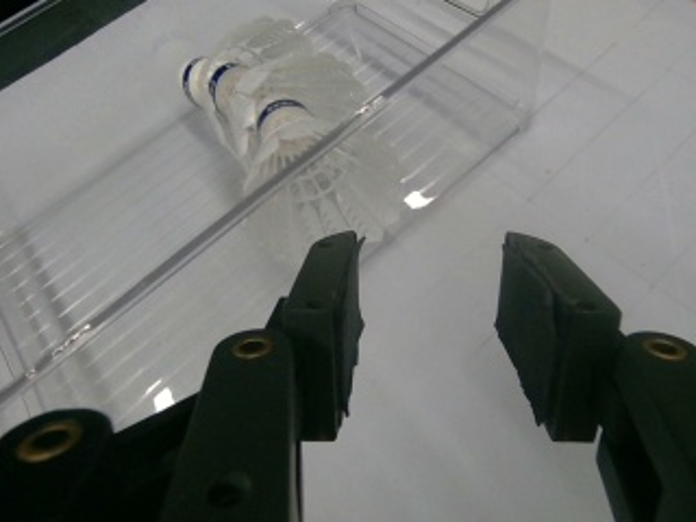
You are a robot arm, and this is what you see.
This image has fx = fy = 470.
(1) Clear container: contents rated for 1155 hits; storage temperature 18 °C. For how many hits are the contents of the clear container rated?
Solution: 1155 hits
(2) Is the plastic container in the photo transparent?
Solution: Yes, the plastic container is transparent.
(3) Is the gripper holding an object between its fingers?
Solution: No, it is not.
(4) How far apart are pixel (594, 481) and the shuttlecocks at (283, 131) in real space, point to point in cm?
Solution: Roughly 15.9 centimeters.
(5) How far do you reckon pixel (177, 151) is from pixel (359, 270) in cm?
Solution: Roughly 13.0 centimeters.
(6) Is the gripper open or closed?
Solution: The gripper is open.
